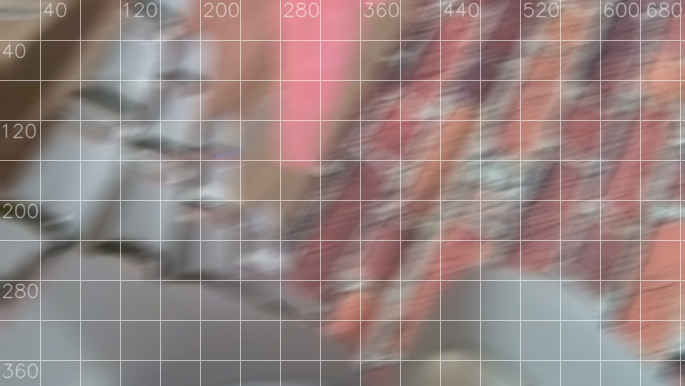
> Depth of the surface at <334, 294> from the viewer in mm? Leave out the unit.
581
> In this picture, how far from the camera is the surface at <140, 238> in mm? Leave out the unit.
97
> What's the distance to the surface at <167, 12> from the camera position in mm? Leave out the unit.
121
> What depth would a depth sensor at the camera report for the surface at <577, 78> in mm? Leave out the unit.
744
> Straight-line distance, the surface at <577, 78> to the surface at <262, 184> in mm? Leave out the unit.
531
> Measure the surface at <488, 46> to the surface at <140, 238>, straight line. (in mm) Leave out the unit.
742
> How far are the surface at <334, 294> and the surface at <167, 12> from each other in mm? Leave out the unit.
485
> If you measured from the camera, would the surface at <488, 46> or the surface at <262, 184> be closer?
surface at <262, 184>
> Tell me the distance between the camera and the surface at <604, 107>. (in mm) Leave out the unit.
725
